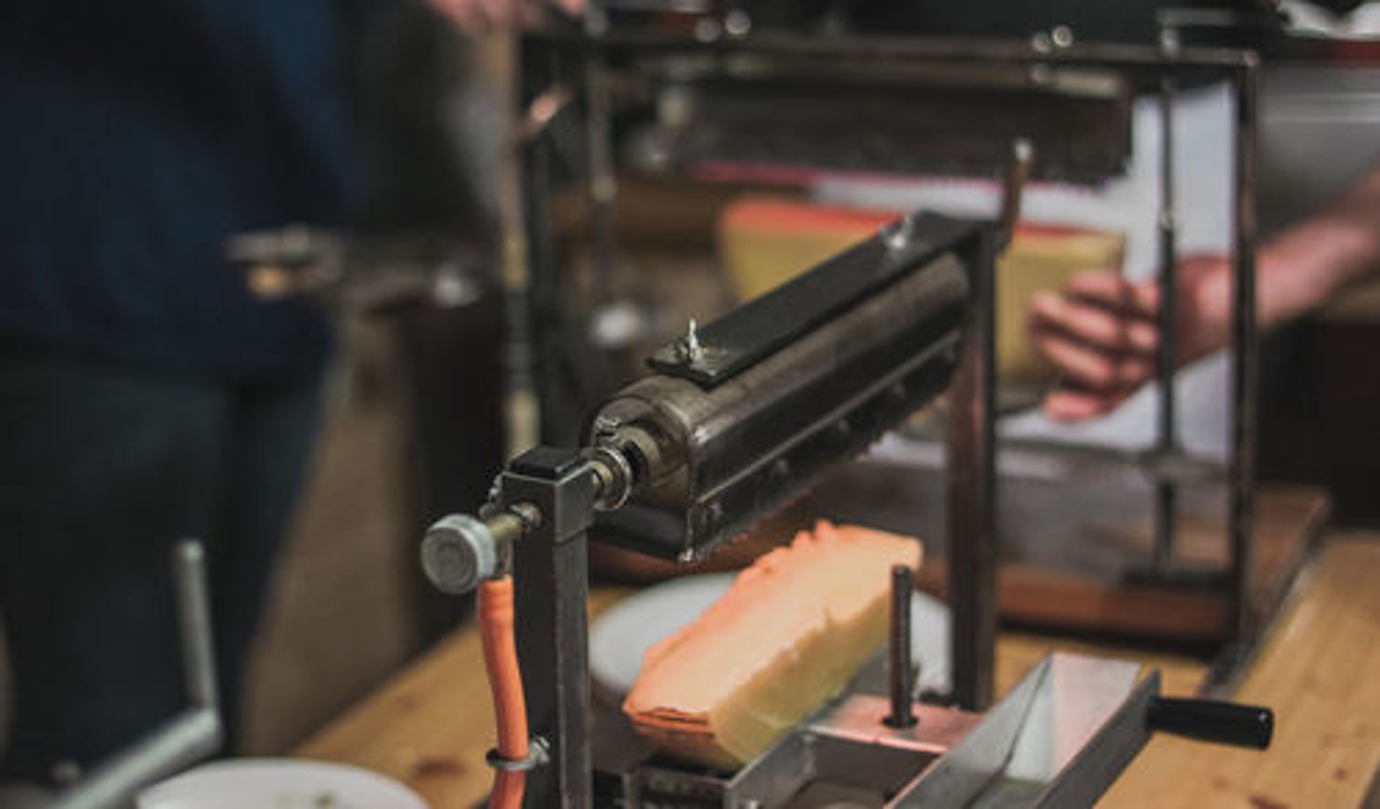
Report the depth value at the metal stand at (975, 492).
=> The metal stand at (975, 492) lies at roughly 147.7 centimeters from the camera.
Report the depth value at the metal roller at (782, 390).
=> The metal roller at (782, 390) lies at roughly 119.6 centimeters from the camera.
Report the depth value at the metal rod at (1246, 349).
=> The metal rod at (1246, 349) lies at roughly 164.9 centimeters from the camera.
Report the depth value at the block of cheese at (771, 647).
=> The block of cheese at (771, 647) lies at roughly 129.5 centimeters from the camera.
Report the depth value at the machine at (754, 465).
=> The machine at (754, 465) lies at roughly 117.9 centimeters from the camera.
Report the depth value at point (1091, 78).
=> Point (1091, 78) lies at roughly 164.6 centimeters from the camera.
